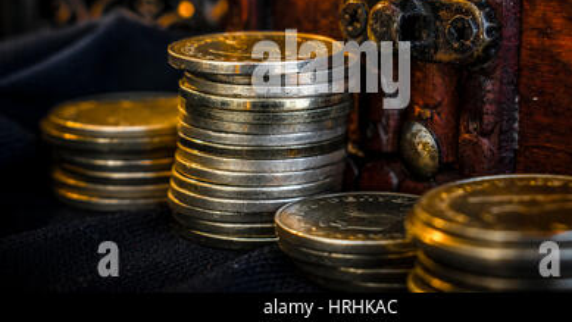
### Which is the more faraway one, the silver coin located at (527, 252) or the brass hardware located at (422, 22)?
The brass hardware, by depth.

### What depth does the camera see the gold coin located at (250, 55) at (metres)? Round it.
The gold coin located at (250, 55) sits about 0.19 m away.

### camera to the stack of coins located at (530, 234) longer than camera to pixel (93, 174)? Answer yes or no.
no

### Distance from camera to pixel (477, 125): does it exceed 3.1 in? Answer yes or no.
yes

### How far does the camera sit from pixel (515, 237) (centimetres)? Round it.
I'd say 15 cm.

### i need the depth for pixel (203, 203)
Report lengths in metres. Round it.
Somewhere near 0.19 m.

